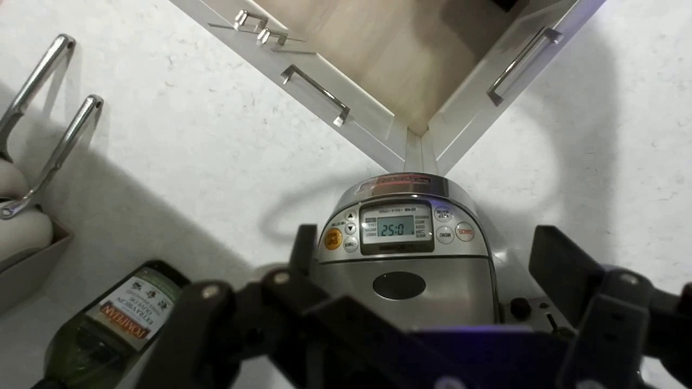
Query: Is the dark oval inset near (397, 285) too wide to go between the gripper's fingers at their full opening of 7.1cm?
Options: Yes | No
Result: No
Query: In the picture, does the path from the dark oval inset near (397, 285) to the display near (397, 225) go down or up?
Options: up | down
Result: up
